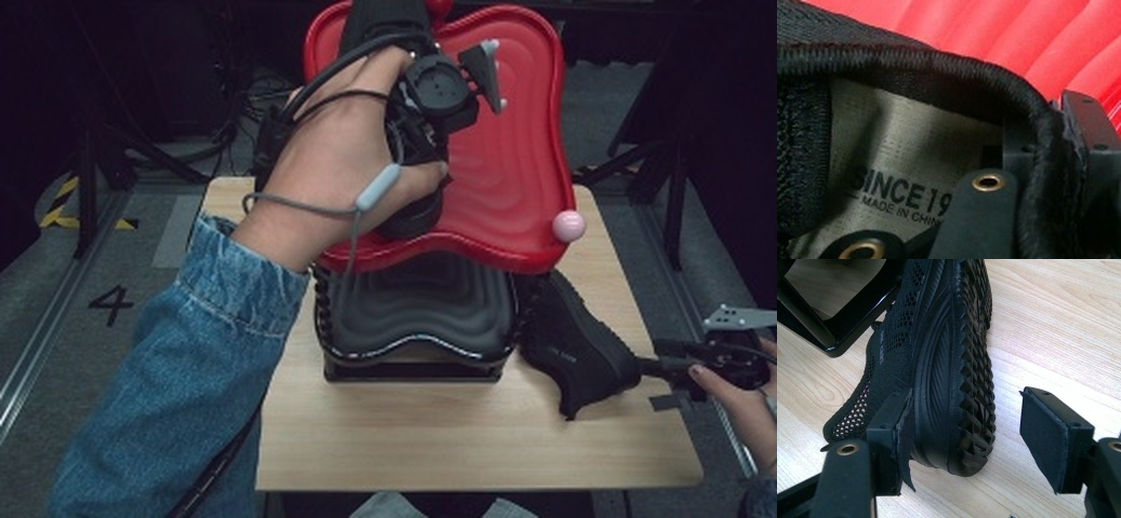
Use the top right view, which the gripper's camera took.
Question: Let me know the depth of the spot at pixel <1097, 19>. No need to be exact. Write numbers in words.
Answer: sixteen centimetres

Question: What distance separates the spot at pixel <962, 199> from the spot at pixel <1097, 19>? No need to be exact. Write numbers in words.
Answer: twelve centimetres

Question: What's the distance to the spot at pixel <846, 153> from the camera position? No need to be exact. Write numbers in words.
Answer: fourteen centimetres

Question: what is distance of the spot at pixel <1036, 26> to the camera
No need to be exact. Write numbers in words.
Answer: sixteen centimetres

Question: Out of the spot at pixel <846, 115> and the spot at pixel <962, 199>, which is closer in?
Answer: the spot at pixel <962, 199>

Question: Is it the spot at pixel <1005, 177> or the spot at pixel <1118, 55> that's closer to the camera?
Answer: the spot at pixel <1005, 177>

